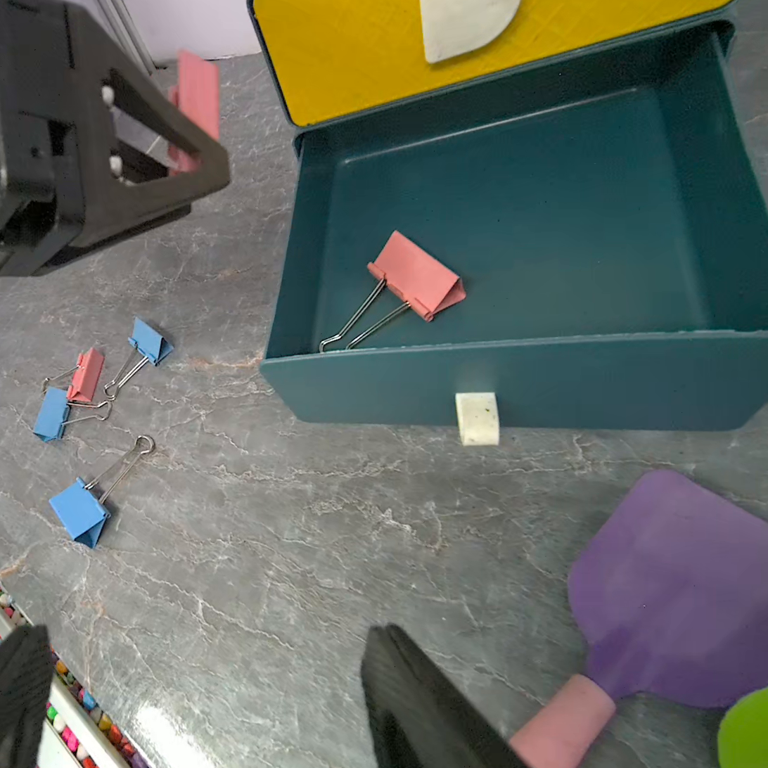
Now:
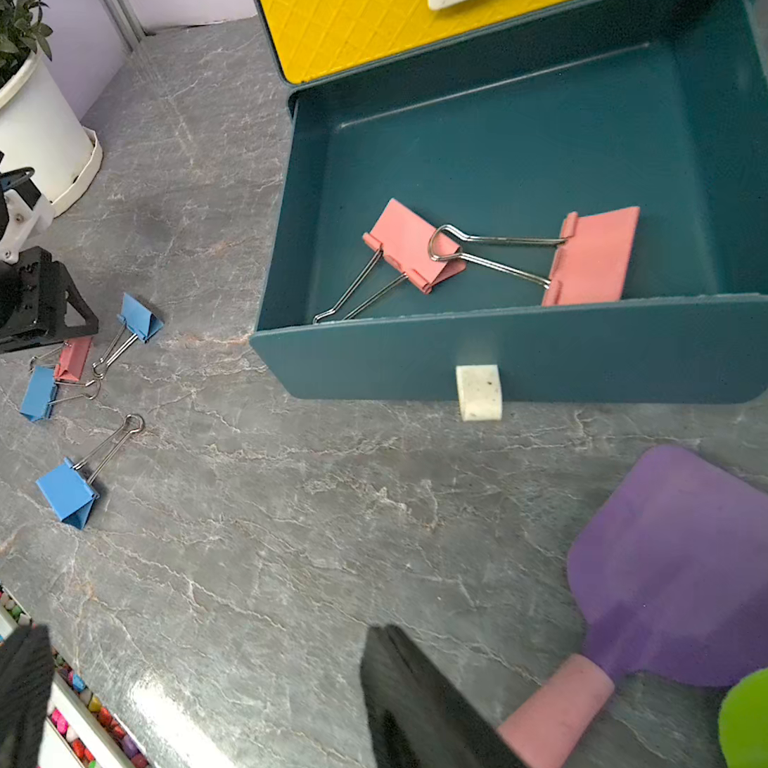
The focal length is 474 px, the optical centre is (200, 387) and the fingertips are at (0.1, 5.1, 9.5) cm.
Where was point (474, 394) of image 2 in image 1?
[473, 420]
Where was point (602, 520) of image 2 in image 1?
[601, 542]
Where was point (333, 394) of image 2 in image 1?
[338, 418]
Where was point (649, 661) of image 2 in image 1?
[650, 682]
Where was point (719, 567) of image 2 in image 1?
[716, 589]
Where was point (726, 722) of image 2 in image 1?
[724, 742]
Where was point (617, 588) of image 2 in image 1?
[617, 609]
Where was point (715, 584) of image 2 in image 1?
[712, 605]
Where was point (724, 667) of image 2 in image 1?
[722, 687]
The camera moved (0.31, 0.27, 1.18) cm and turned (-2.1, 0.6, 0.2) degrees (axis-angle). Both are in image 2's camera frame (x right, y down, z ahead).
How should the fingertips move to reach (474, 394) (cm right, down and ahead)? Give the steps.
Match in image 1: (473, 420)
Lens distortion: small
With the camera's turn undone = (473, 420) rotated by (2.1, -0.6, -0.2) degrees = (466, 401)
Shift in x = 466 - 474 = -8 px, too small to triangulate
Depth ~ 19.1 cm
Right of the camera = (x - centre x) * depth / focal length = (474 - 200) * 19.1 / 474 = 11.0 cm
Down from the camera = (y - centre y) * depth / focal length = (394 - 387) * 19.1 / 474 = 0.3 cm
From the fingertips = (right, down, depth) - fingertips = (11.0, 0.3, 19.1) - (0.1, 5.1, 9.5) = (10.9, -4.8, 9.6) cm
Is that point where the fingertips would close? no
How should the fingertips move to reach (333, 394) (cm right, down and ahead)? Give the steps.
Match in image 1: (338, 418)
Lens distortion: small
With the camera's turn undone = (338, 418) rotated by (2.1, -0.6, -0.2) degrees = (332, 400)
Shift in y = 400 - 394 = 6 px, too small to triangulate
Depth ~ 30.4 cm
Right of the camera = (x - centre x) * depth / focal length = (333 - 200) * 30.4 / 474 = 8.5 cm
Down from the camera = (y - centre y) * depth / focal length = (394 - 387) * 30.4 / 474 = 0.4 cm
From the fingertips = (right, down, depth) - fingertips = (8.5, 0.4, 30.4) - (0.1, 5.1, 9.5) = (8.4, -4.7, 20.9) cm
Is that point where the fingertips would close? no
